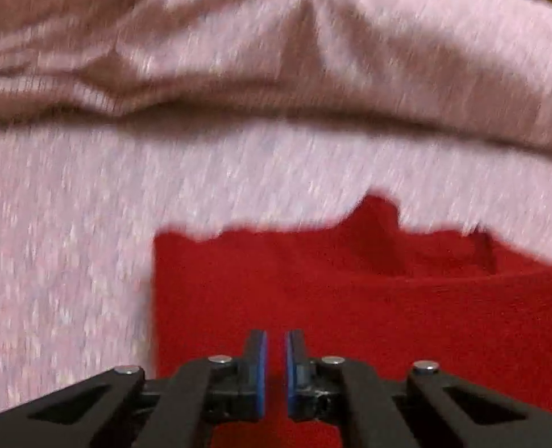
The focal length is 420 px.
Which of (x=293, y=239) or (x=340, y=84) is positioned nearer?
(x=293, y=239)

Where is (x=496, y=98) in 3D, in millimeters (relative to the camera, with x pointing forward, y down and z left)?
(470, -161, -276)

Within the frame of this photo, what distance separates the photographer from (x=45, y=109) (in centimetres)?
36.2

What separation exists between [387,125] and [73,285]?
1.275ft

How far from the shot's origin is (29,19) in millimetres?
311

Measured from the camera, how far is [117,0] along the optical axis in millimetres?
339

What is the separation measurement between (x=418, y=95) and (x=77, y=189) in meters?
0.363

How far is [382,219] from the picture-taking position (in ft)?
1.039

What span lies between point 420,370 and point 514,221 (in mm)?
394

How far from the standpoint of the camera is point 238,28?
0.356 meters

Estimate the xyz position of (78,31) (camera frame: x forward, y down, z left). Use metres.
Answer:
(0.339, -0.182, 0.184)

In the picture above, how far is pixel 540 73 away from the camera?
0.471 metres

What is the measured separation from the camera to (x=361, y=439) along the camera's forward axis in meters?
0.067

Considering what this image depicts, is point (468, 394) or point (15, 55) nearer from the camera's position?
point (468, 394)

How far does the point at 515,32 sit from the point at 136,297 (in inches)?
22.18

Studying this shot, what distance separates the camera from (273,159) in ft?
1.282

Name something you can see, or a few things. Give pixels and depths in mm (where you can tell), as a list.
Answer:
- red sweater (476,321)
- pink duvet (220,15): 360 mm
